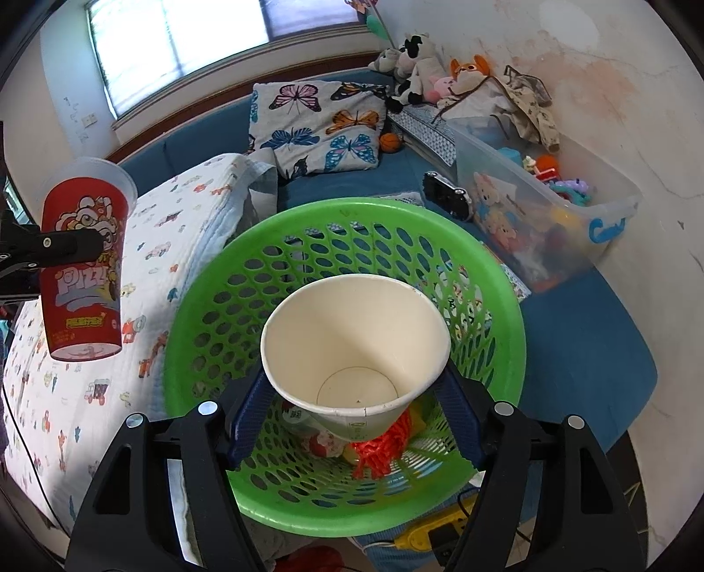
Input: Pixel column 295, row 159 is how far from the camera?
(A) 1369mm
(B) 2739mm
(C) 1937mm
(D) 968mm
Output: (D)
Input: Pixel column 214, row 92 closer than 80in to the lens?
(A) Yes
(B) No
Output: (A)
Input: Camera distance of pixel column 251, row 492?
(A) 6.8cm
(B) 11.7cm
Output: (B)
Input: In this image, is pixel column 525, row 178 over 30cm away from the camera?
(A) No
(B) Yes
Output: (B)
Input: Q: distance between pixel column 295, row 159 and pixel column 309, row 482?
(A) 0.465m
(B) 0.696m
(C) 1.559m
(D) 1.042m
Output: (D)
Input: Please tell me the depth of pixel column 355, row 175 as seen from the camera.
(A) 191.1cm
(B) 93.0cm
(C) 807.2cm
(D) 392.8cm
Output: (B)
